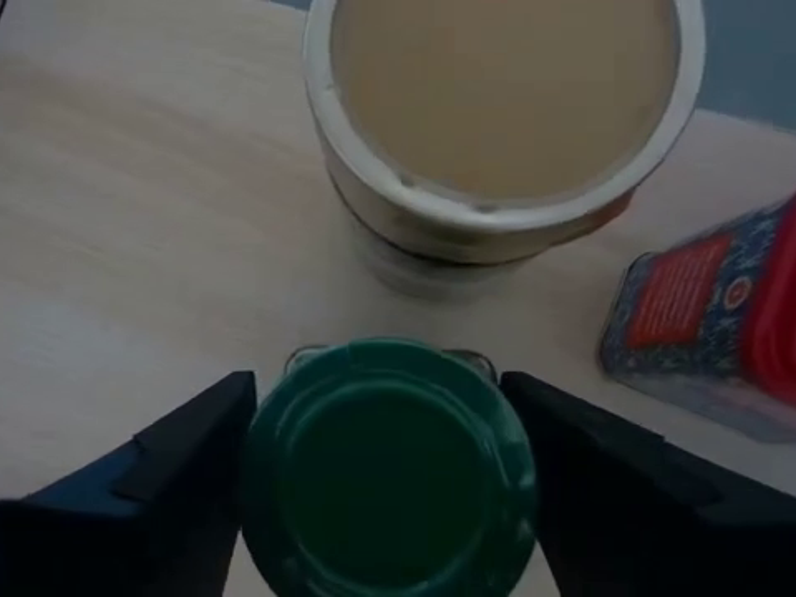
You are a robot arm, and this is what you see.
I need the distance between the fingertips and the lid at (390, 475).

1.3 in

